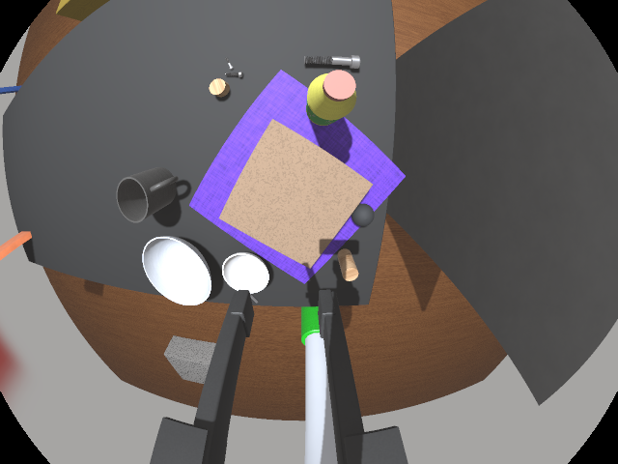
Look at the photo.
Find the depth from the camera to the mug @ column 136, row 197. Approx. 338 millimeters.
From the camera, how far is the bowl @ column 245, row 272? Approx. 457 millimeters.
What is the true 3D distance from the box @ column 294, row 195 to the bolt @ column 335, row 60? Approx. 245 millimeters.
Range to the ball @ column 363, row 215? Approx. 369 millimeters.
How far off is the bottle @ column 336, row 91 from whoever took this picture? Approx. 168 millimeters.
